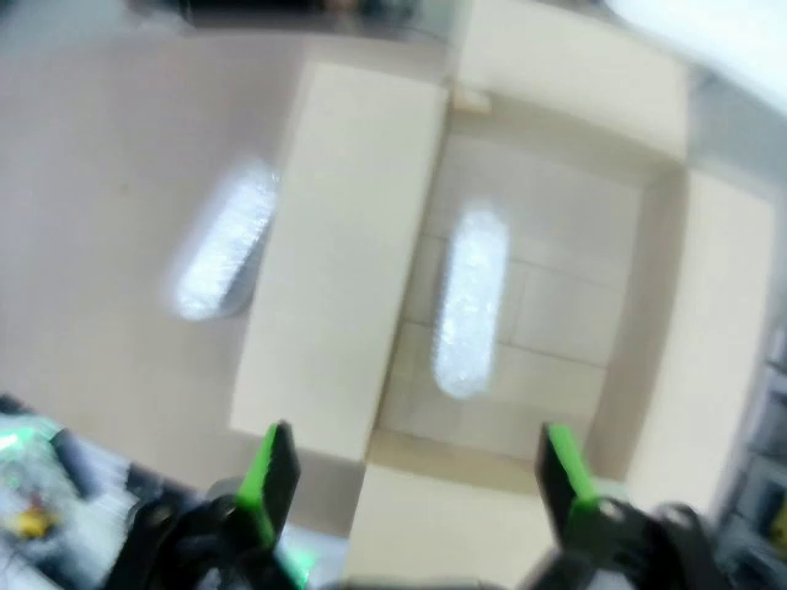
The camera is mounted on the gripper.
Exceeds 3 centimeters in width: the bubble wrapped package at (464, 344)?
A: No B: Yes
B
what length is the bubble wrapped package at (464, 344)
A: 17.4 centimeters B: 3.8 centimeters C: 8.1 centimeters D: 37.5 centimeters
A
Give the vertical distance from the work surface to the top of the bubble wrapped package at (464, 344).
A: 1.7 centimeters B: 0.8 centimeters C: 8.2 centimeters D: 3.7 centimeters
C
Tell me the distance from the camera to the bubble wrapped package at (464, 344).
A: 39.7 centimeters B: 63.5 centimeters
A
